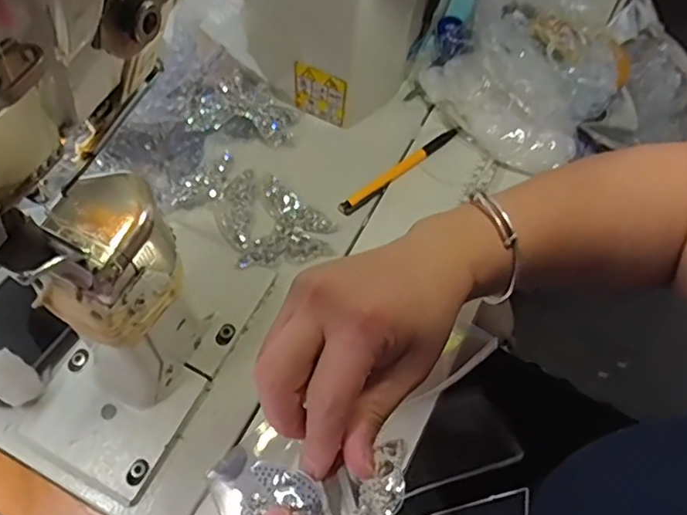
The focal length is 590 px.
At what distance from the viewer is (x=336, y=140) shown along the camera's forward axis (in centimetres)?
53.8

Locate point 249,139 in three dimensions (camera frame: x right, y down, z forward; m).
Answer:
(-0.085, -0.105, 0.522)

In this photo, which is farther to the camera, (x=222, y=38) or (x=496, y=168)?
(x=496, y=168)

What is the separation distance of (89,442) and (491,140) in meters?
0.403

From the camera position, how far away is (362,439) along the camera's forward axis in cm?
25.6

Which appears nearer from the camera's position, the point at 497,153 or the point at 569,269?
the point at 569,269

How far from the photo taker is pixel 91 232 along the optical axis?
28.3 cm

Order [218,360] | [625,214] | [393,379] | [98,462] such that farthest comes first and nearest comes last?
1. [218,360]
2. [98,462]
3. [625,214]
4. [393,379]

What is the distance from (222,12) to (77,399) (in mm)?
301

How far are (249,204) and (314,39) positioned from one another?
0.140 meters

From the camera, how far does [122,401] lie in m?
0.410

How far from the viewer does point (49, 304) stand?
307 mm

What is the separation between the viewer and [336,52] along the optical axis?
46.5 centimetres

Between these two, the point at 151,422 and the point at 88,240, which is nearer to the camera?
the point at 88,240

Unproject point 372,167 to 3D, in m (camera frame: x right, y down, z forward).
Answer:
(0.025, -0.082, 0.540)

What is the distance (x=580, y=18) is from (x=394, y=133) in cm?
19.0

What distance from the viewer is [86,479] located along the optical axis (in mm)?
394

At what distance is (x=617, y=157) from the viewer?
1.147 ft

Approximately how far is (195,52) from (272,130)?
98 millimetres

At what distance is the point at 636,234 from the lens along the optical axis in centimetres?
35.0

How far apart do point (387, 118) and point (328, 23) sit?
124 mm

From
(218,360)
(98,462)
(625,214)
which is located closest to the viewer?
(625,214)

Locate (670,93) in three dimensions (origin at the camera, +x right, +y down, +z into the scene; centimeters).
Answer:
(32.7, -16.5, 61.1)
